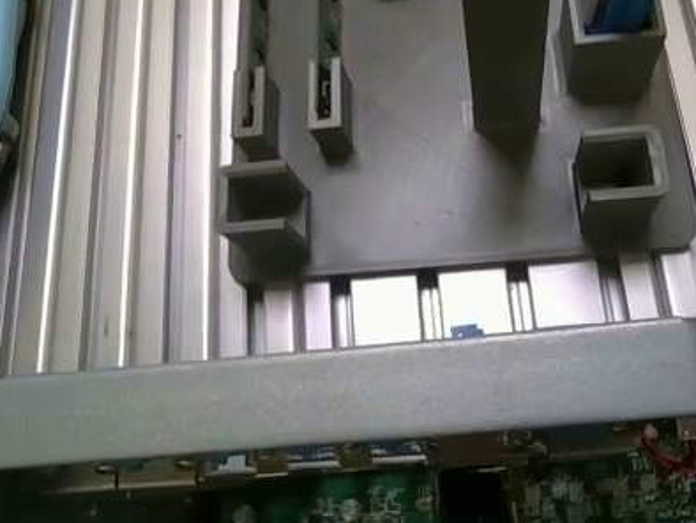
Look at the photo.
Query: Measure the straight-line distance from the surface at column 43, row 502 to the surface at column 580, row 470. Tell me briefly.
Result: Somewhere around 17.6 cm.
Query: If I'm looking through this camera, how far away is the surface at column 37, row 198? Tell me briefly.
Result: Somewhere near 37.0 cm.
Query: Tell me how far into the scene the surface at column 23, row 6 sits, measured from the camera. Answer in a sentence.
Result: Its depth is about 38.2 cm.
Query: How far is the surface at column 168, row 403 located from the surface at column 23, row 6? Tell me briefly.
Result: roughly 33.0 cm
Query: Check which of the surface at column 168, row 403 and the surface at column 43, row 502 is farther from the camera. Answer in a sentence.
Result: I think the surface at column 43, row 502.
